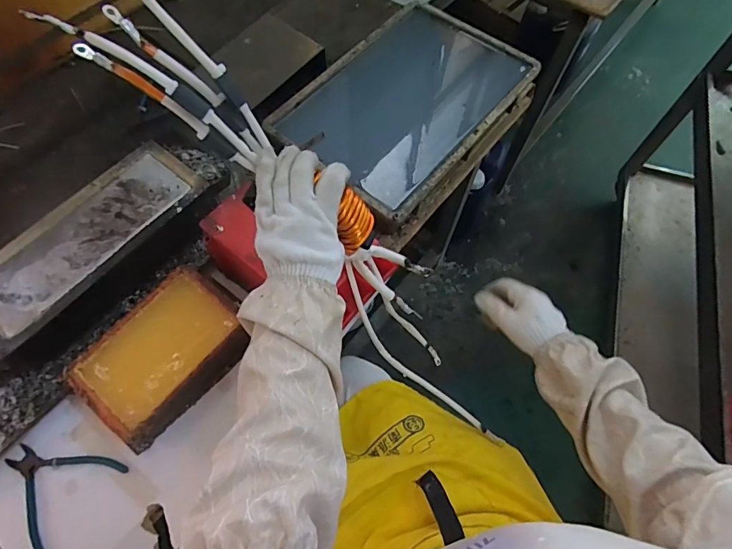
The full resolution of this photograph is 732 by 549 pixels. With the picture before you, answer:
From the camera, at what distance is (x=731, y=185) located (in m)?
1.037

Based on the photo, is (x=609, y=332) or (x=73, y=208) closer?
(x=73, y=208)

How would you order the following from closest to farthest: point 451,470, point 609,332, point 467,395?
point 451,470
point 609,332
point 467,395

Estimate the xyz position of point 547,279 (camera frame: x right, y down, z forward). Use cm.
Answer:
(61.8, 1.7, 151.9)

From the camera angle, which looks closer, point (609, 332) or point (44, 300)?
point (44, 300)

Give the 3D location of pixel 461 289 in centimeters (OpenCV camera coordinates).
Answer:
(33.0, 5.2, 154.0)

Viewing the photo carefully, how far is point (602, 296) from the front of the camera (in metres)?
1.403

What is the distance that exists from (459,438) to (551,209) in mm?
1285

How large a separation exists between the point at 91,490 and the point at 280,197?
44.4cm

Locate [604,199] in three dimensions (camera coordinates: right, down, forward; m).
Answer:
(0.861, -0.274, 1.615)

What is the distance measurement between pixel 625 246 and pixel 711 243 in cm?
48.0

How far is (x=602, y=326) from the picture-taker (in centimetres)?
134.8

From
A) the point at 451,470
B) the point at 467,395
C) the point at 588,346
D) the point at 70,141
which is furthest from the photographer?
the point at 467,395

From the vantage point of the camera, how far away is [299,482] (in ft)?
1.012

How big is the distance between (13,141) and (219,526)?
0.853 metres

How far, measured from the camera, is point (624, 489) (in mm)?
435

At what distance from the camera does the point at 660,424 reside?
44.9cm

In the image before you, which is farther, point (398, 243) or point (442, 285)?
point (442, 285)

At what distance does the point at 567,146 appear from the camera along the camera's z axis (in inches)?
70.23

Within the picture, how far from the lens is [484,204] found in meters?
1.656

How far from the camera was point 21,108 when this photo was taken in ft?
2.711

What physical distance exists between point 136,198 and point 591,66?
1.900 meters

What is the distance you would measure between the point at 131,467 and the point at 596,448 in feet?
1.783
